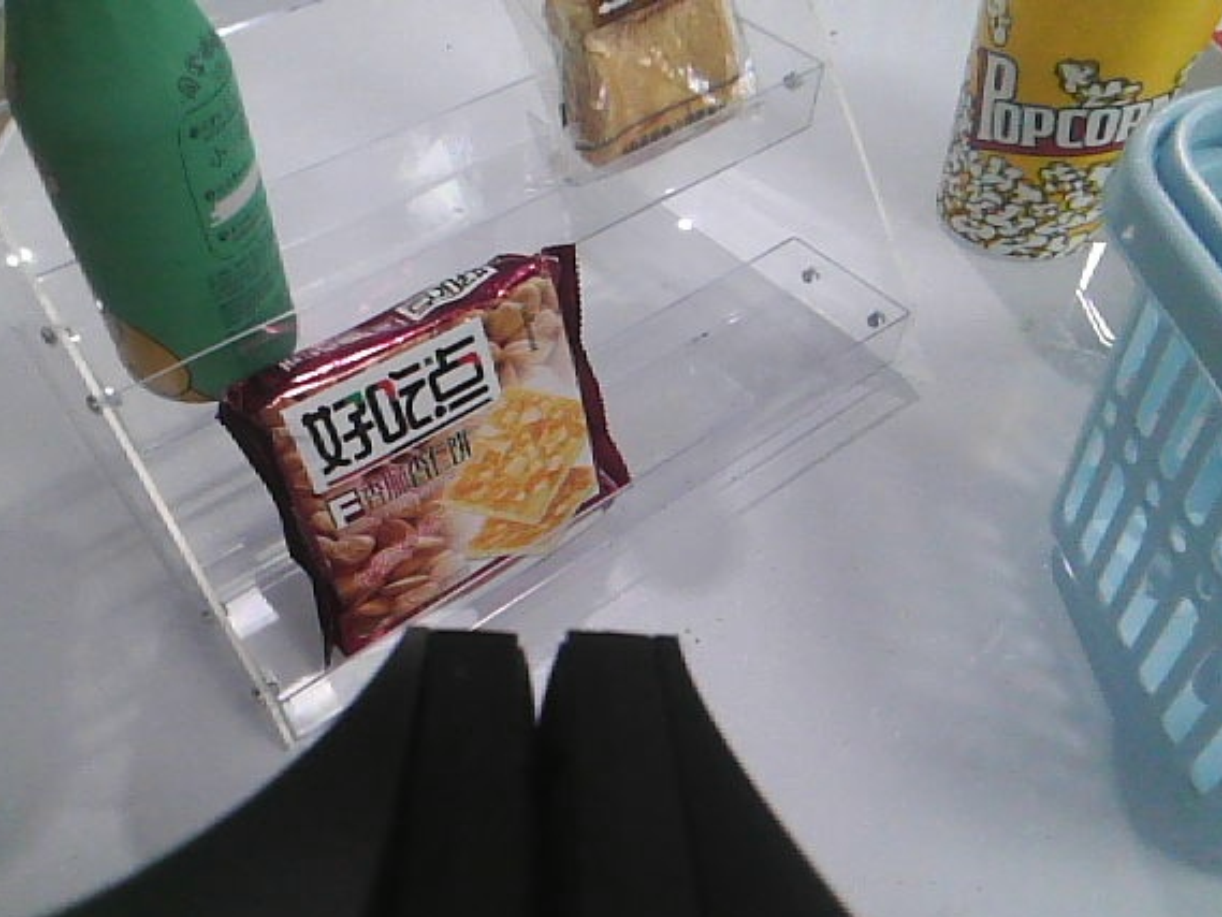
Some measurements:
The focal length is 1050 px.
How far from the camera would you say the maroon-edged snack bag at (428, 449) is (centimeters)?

38.6 cm

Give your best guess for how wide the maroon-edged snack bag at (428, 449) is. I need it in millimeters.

136 mm

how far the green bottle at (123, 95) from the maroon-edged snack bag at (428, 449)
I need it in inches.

6.0 in

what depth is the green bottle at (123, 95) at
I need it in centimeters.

30.0 cm

